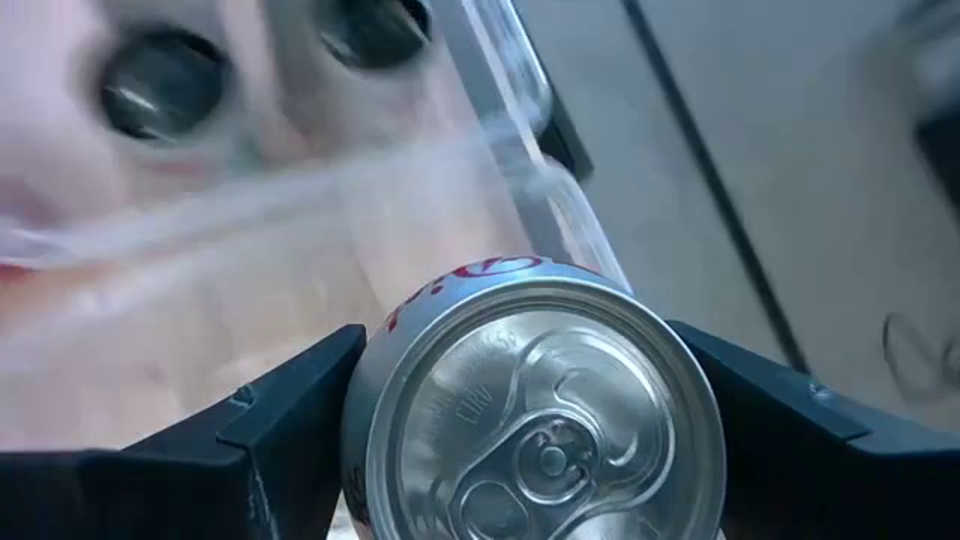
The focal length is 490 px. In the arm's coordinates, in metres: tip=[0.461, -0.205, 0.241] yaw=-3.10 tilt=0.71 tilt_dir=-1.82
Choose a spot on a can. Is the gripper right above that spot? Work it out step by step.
Can: pixel (534, 432)
Where the gripper would land: (523, 352)
Offset right in the picture: about -0.007 m (measured parallel to the ground, though from here the point appears right of the landing spot)
Offset up in the picture: about -0.017 m
Picture right, in the arm's axes = (cos(yaw), sin(yaw)) = (cos(-3.10), sin(-3.10)) = (-0.999, -0.042)
Picture up, in the arm's axes = (-sin(yaw), cos(yaw)) = (0.042, -0.999)
Move = offset right * picture right + offset up * picture up = -0.007 * (-0.999, -0.042) + (-0.017) * (0.042, -0.999) = (0.006, 0.017) m
New position = tip + move = (0.461, -0.205) + (0.006, 0.017) = (0.467, -0.188) m
Length of the move = sqrt(0.006^2 + 0.017^2) = 0.018 m
Lined up (within 0.02 m)? 0.018 < 0.02, so yes
